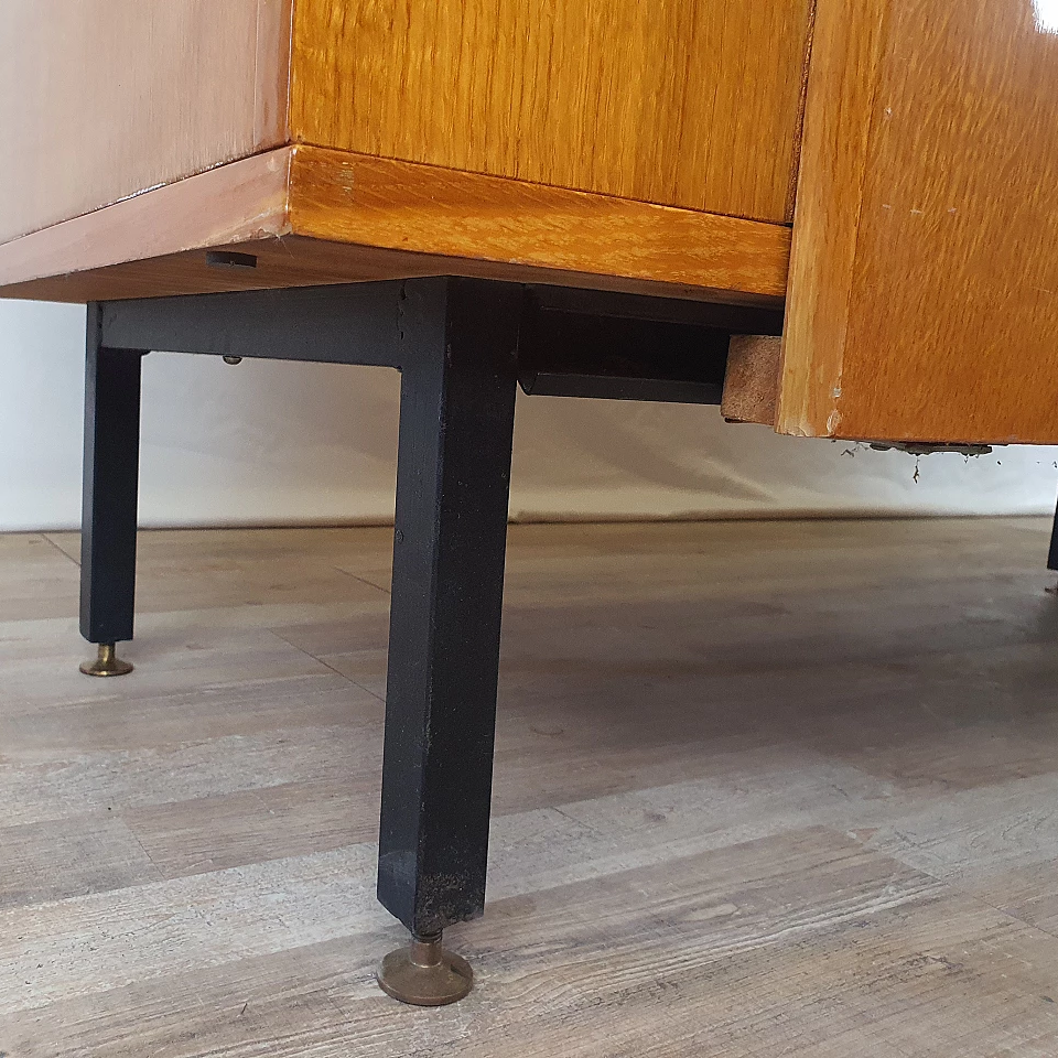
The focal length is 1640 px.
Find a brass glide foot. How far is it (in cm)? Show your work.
Pixel: (425, 973)
Edge pixels: (378, 971), (474, 979)
Apparent span = sqrt((474 - 378)**2 + (979 - 971)**2) = 96 px
Physical span ~ 3.3 cm
Depth = focal length * physical span / apparent span = 1640 * 3.3 / 96 = 56.4 cm
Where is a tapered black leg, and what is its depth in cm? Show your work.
Pixel: (445, 601)
Edge pixels: (406, 996), (462, 285)
Apparent span = sqrt((462 - 406)**2 + (996 - 285)**2) = 713 px
Physical span ~ 23.6 cm
Depth = focal length * physical span / apparent span = 1640 * 23.6 / 713 = 54.3 cm
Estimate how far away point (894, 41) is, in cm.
48.9
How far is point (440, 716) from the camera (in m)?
0.55
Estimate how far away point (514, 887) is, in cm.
63.3
